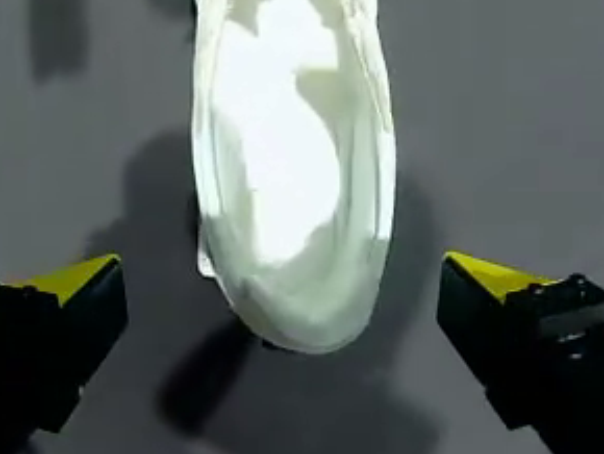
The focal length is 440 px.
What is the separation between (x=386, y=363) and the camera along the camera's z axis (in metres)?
0.282

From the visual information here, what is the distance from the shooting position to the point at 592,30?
0.894 feet

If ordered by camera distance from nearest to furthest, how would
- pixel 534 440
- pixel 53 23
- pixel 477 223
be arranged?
pixel 53 23, pixel 477 223, pixel 534 440

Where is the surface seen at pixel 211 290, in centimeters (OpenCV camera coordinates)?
(-5.3, 4.0, 26.1)

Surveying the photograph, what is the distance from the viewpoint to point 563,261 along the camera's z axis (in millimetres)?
291

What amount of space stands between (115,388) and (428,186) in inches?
9.45

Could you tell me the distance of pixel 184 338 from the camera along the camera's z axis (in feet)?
0.864

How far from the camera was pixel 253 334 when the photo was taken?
0.268 meters

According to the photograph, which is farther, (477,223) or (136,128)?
(477,223)

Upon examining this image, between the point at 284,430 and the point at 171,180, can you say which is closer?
the point at 171,180

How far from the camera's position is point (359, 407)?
0.285 m

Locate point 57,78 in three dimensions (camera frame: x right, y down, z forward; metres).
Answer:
(-0.151, -0.084, 0.231)

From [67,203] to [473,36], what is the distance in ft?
0.930

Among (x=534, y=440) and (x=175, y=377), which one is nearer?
(x=175, y=377)

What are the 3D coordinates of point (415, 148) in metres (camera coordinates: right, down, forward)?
(0.070, -0.046, 0.265)

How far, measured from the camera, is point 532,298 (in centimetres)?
7.8

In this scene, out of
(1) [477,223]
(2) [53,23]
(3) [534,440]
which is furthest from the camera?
(3) [534,440]

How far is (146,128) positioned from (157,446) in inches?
8.59

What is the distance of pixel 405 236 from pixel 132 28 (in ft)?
0.693

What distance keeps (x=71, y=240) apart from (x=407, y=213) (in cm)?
20.6

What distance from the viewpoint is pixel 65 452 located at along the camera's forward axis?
0.873 feet

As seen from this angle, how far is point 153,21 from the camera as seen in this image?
233 millimetres

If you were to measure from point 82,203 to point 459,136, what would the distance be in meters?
0.238
